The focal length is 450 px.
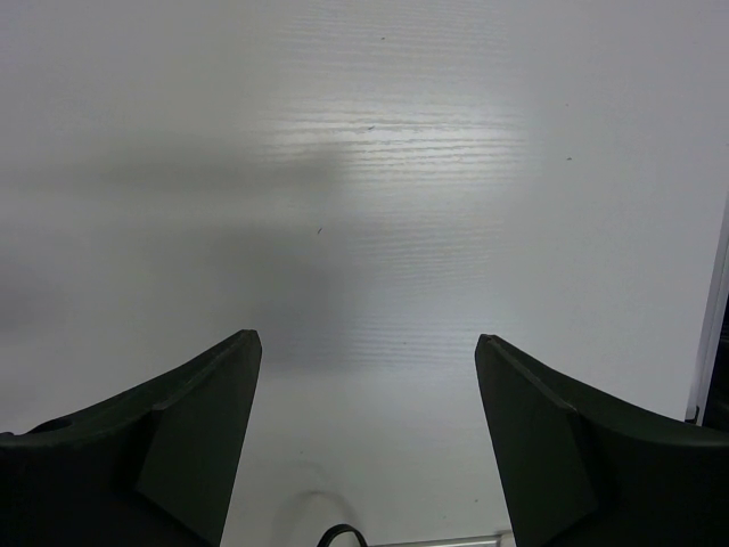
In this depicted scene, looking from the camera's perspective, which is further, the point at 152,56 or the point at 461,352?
the point at 461,352

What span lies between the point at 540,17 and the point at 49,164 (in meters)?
0.288

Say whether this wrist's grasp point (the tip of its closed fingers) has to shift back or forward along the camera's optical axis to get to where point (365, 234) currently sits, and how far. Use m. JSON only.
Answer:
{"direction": "forward", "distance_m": 0.124}

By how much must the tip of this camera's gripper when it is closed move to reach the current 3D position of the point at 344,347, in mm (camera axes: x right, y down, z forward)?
(-15, 22, 141)

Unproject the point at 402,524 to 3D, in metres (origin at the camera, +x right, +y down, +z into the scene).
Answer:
(0.022, 0.181, 0.327)

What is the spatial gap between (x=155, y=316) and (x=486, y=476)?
0.830ft

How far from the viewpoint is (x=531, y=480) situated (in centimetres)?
9.9

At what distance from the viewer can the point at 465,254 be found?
0.282m

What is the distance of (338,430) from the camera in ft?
0.996

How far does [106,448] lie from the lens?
64mm

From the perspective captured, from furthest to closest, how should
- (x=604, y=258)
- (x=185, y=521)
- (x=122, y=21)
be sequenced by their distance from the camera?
(x=604, y=258) → (x=122, y=21) → (x=185, y=521)

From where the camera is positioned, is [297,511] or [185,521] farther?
[297,511]

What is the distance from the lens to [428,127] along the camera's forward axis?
261 mm

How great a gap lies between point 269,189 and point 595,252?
0.690ft

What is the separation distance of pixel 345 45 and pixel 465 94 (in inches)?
2.88

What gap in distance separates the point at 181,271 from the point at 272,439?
4.96 inches

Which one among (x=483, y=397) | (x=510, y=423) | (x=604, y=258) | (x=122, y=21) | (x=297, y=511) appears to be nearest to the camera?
(x=510, y=423)

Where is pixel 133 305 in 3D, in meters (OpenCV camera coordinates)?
(-0.145, 0.016, 0.270)

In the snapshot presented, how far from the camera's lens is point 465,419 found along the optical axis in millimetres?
311

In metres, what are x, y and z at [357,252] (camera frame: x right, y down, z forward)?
(-0.010, -0.016, 0.275)

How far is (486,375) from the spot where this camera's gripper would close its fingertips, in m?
0.040

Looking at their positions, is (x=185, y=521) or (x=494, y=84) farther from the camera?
(x=494, y=84)

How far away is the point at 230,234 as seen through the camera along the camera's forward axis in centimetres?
26.5

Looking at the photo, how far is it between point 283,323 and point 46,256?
0.466 feet

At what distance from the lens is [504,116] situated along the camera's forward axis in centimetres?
26.4

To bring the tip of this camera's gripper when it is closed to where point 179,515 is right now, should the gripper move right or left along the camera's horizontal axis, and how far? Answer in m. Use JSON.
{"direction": "left", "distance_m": 0.035}

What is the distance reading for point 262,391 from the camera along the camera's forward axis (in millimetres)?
291
